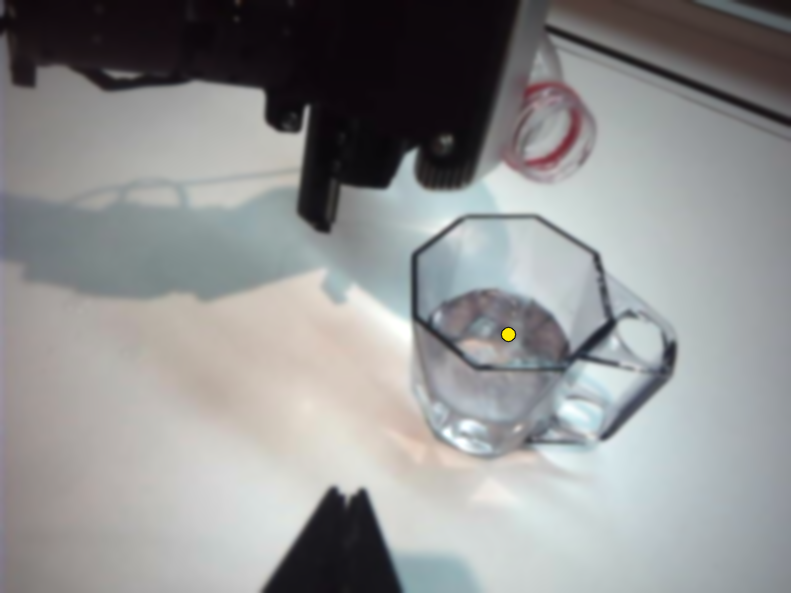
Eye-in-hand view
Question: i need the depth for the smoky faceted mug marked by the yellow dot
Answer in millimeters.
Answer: 302

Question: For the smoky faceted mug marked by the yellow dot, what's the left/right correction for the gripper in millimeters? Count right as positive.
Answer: 62

